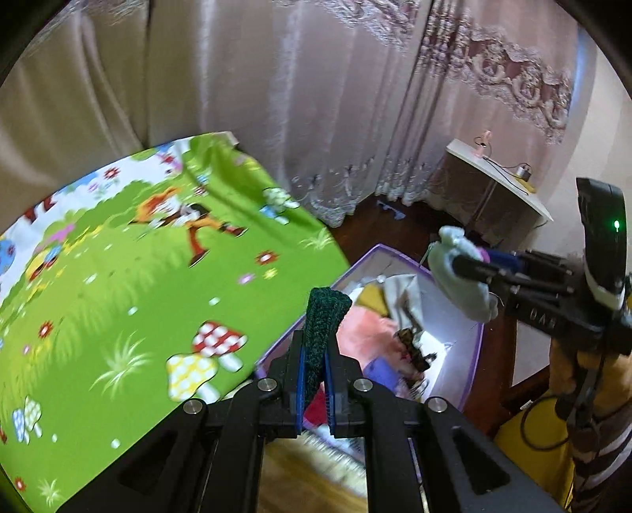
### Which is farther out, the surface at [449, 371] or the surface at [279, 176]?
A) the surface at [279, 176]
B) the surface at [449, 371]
A

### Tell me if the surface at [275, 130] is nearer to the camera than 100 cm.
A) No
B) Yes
B

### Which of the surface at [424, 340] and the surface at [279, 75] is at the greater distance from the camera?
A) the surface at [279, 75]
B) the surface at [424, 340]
A

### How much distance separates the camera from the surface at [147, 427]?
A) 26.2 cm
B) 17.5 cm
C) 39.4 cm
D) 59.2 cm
B

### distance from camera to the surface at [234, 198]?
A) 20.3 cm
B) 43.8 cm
B

